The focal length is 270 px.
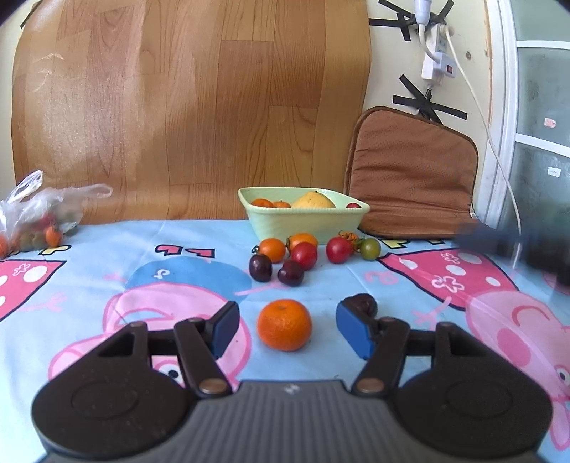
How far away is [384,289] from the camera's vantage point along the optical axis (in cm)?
25.4

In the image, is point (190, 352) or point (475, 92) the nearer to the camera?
point (190, 352)

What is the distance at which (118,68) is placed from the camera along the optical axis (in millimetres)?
313

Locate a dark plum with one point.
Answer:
(363, 303)

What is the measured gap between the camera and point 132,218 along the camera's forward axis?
1.333 feet

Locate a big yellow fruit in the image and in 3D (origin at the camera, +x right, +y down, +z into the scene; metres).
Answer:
(314,200), at (0.029, -0.057, 0.342)

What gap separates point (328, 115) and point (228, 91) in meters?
0.182

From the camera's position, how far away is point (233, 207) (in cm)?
46.1

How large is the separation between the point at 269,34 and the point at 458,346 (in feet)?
1.575

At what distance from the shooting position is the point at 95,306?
0.611ft

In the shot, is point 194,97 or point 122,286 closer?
point 122,286

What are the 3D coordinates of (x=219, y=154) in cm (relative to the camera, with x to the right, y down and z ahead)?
(-12.6, -15.8, 43.5)

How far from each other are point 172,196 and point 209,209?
75 millimetres

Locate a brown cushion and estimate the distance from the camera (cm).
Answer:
[410, 182], 51.5 cm

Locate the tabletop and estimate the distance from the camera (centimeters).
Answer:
[107, 271], 24.2 centimeters

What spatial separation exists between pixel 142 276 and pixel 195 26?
0.405 metres

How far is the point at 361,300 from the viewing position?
0.655 feet

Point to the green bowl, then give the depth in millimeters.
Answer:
(303, 218), 319 millimeters

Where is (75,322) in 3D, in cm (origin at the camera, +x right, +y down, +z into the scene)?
(-18.3, 6.6, 16.2)

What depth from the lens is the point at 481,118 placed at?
0.502 meters

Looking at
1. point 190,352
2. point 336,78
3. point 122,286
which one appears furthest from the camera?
point 336,78

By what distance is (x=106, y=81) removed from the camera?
0.317m
